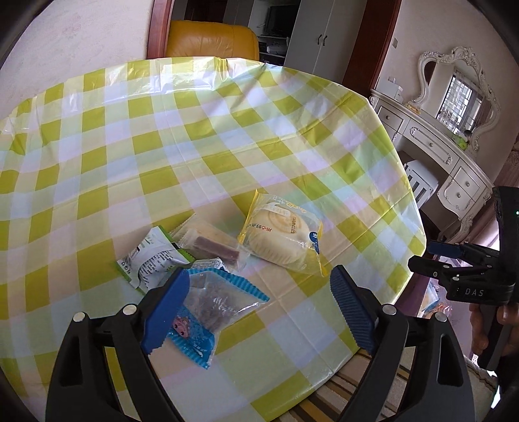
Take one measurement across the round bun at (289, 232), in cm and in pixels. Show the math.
Actual size ≈ 6.9 cm
Edges: (277, 265), (299, 206)
Size in pixels = √((299 − 277)² + (265 − 206)²) = 63 px
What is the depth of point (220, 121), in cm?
39.7
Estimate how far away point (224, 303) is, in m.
0.14
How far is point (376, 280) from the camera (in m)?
0.23
